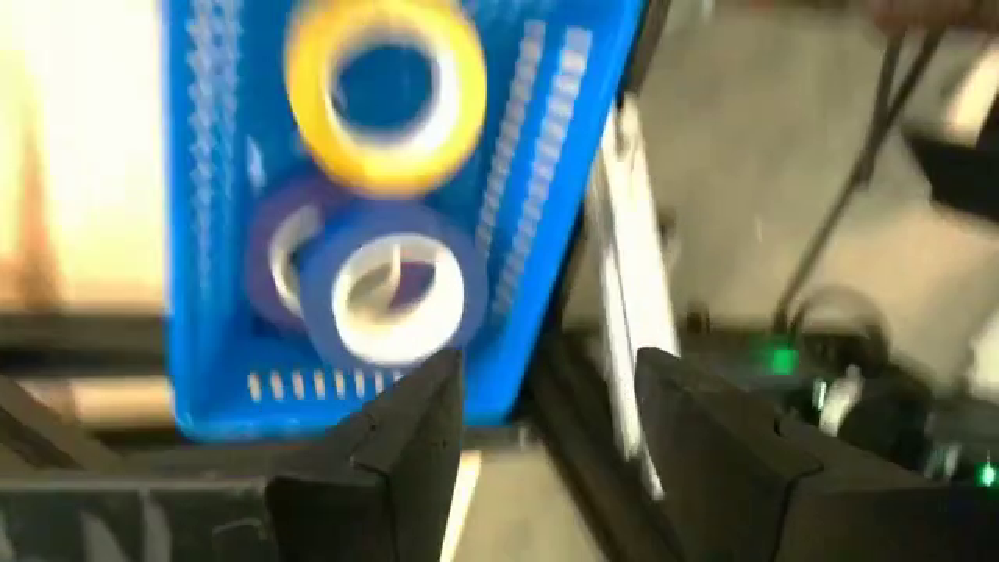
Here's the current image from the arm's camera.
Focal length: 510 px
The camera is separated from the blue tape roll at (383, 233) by 166 mm.
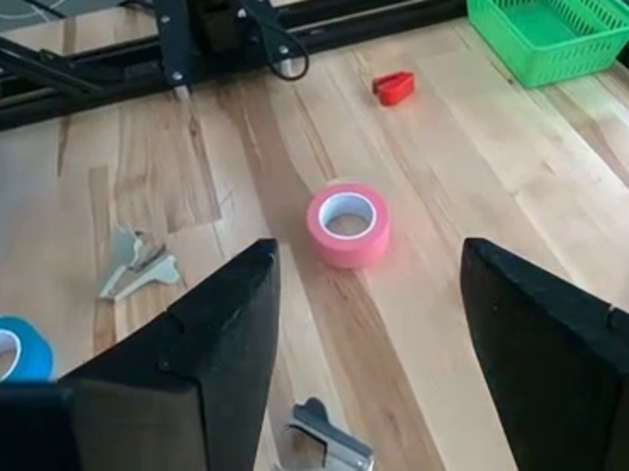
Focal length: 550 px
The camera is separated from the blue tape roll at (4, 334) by 362 mm.
